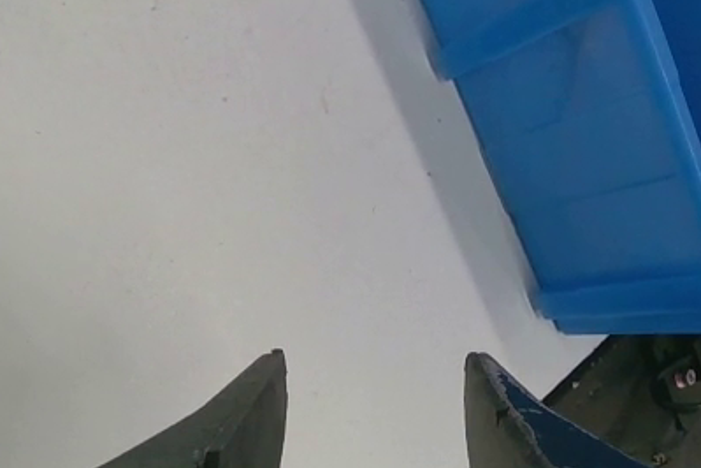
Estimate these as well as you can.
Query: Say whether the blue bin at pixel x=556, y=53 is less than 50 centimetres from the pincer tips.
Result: Yep
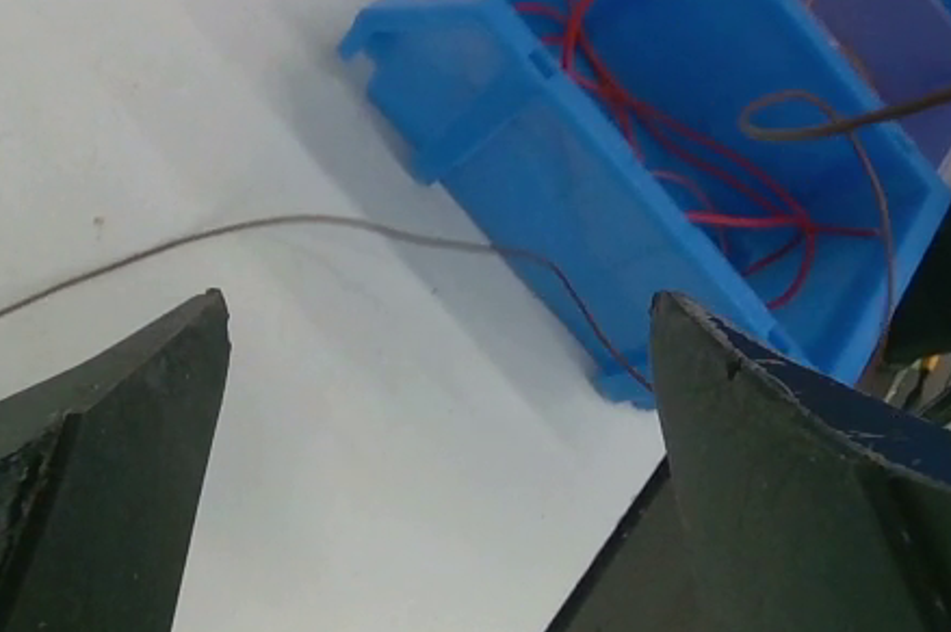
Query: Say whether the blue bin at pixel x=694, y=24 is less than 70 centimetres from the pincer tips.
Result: Yep
